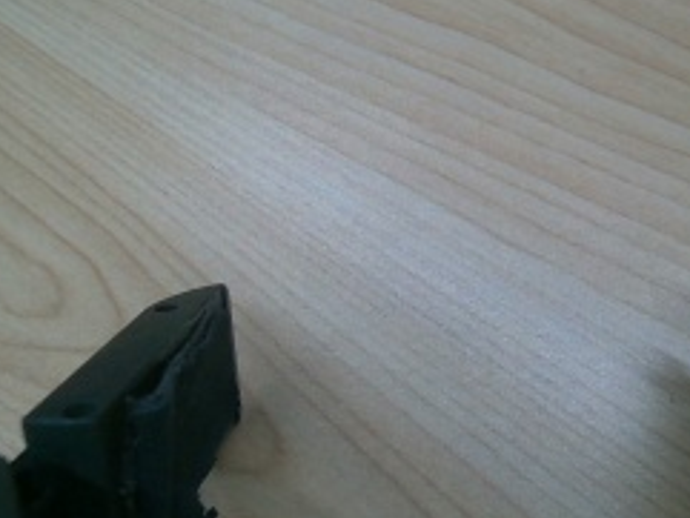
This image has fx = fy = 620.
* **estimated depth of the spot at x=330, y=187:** 12.5 centimetres
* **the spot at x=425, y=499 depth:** 9.3 centimetres
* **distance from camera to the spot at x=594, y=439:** 9.4 centimetres
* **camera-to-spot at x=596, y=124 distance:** 12.6 centimetres
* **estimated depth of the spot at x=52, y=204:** 13.0 centimetres
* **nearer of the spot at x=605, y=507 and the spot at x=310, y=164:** the spot at x=605, y=507
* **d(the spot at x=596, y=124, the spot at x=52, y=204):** 11.1 centimetres
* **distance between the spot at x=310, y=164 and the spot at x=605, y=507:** 8.3 centimetres
